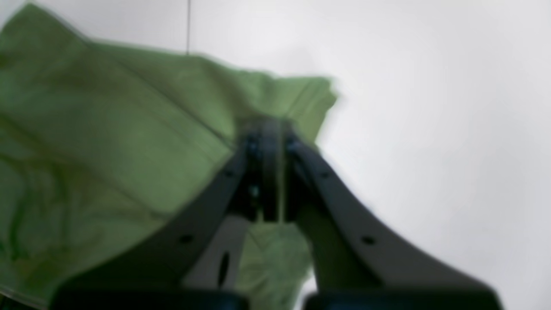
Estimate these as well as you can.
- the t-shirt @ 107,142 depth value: 15.9 centimetres
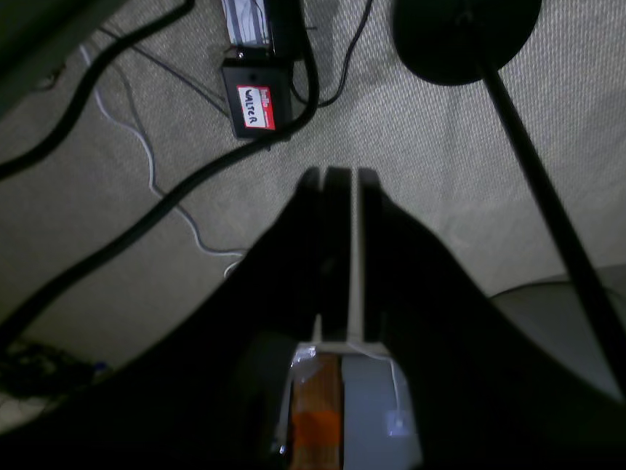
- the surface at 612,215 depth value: 92.6 centimetres
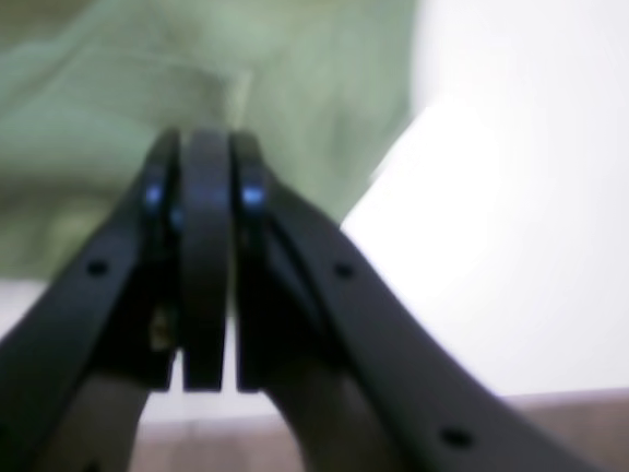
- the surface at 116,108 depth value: 20.2 centimetres
